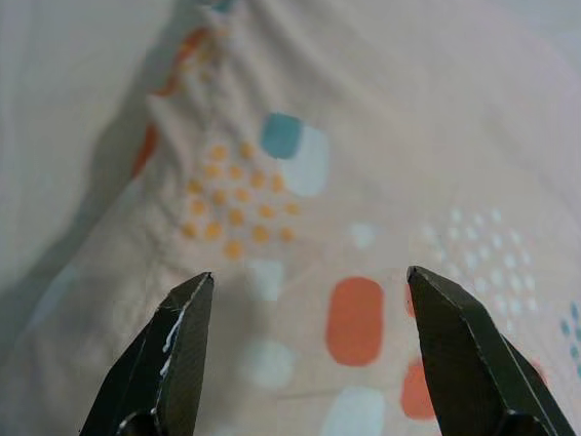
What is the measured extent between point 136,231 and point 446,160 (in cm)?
16.2

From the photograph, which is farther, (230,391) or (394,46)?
(394,46)

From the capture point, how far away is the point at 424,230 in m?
0.21

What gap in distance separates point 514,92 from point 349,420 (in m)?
0.23

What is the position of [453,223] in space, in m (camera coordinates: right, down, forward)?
(0.083, 0.003, 0.214)

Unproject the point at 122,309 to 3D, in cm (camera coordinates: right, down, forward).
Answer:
(-6.2, 3.4, 15.0)

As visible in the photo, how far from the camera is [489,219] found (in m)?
0.23

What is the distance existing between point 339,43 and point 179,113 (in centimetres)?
9.6

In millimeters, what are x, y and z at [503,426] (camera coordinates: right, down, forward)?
(35, 35, 69)

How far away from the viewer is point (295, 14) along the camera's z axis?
0.23 meters

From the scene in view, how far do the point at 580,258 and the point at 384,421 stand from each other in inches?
6.52

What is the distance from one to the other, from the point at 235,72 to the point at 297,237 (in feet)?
0.30

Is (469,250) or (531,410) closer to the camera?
(531,410)

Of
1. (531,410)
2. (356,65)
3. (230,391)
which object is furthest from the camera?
(356,65)

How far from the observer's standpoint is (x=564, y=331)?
0.22 metres

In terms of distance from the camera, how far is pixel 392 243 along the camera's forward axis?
0.647ft

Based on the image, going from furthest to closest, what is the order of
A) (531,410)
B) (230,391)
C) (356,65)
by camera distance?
(356,65) > (230,391) > (531,410)

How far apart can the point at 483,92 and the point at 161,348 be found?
25.2 cm

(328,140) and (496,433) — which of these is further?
(328,140)

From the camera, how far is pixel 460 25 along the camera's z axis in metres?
0.28

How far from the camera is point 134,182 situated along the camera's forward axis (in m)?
0.18

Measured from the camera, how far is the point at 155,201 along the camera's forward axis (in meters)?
0.17

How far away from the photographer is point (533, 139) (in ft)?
0.86
